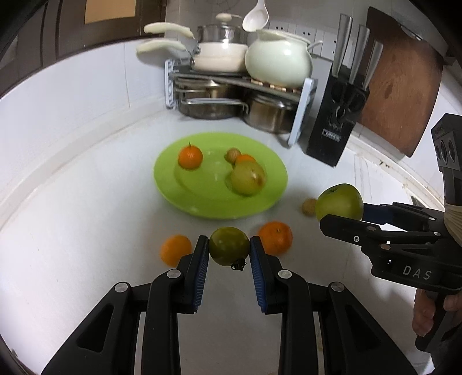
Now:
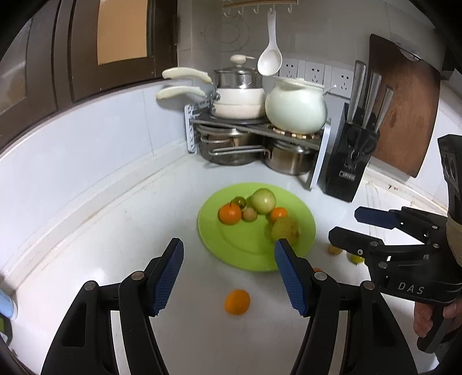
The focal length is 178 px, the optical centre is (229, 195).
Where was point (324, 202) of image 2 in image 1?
[304, 162]
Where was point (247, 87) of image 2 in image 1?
[229, 41]
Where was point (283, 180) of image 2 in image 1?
[260, 136]
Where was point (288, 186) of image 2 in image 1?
[268, 143]
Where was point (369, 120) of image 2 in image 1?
[357, 76]
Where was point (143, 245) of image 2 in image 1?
[100, 188]
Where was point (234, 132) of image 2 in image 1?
[211, 83]
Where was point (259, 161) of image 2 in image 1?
[238, 118]
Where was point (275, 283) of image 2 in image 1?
hidden
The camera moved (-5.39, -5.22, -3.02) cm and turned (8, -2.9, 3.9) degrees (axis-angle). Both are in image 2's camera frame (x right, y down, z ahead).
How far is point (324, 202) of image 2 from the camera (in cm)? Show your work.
Same point in image 1: (304, 162)
Lens distortion: too large to triangulate
Depth ≈ 39.0 cm
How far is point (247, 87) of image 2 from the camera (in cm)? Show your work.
Same point in image 1: (229, 41)
Lens distortion: too large to triangulate
Depth ≈ 40.5 cm
